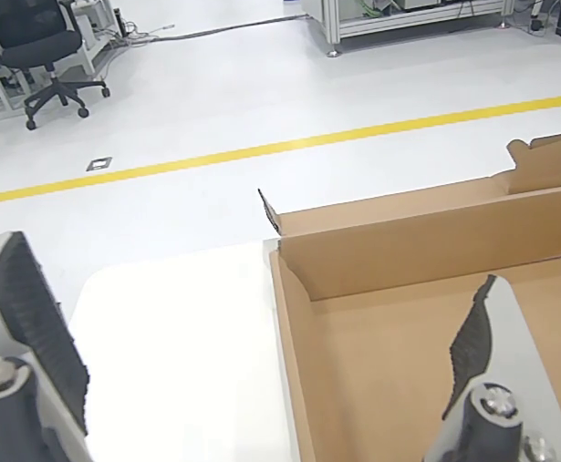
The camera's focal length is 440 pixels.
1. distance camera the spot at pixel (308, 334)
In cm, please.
33.3 cm
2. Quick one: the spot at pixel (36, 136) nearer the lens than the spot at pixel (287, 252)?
nope
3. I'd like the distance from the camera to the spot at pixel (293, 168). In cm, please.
196.5 cm
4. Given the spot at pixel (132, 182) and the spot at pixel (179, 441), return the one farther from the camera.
the spot at pixel (132, 182)
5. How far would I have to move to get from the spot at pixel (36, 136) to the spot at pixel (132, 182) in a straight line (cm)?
113.3 cm
